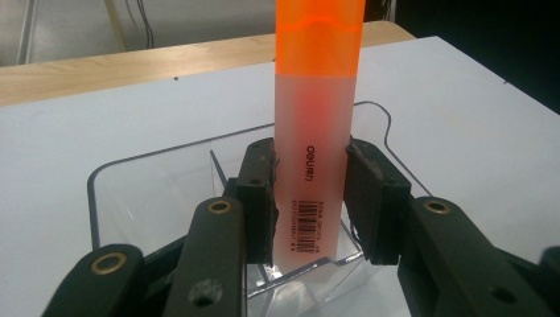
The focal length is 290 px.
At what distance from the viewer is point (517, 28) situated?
722 mm

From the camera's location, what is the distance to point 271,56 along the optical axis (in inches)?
15.49

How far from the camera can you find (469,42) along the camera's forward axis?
858mm

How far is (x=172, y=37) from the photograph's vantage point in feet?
5.358

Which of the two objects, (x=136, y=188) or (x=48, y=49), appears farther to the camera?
(x=48, y=49)

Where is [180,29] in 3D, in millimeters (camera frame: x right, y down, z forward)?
(-596, -771, 1705)

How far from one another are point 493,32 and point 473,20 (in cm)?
8.7

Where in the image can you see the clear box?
(112, 192)

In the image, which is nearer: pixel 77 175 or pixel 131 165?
pixel 131 165

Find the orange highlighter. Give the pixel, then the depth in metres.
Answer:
[317,132], 0.090 metres

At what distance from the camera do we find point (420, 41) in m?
0.433

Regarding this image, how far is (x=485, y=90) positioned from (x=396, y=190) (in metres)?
0.381

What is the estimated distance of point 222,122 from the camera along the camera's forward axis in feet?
0.883

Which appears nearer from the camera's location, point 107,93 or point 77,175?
point 77,175

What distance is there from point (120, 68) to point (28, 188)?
0.186 m

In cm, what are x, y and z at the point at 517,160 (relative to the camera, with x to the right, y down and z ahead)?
(23.4, 0.2, 28.1)

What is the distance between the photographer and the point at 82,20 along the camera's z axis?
1.693 metres

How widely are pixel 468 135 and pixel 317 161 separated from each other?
0.910 ft

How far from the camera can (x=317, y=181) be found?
9.4 centimetres
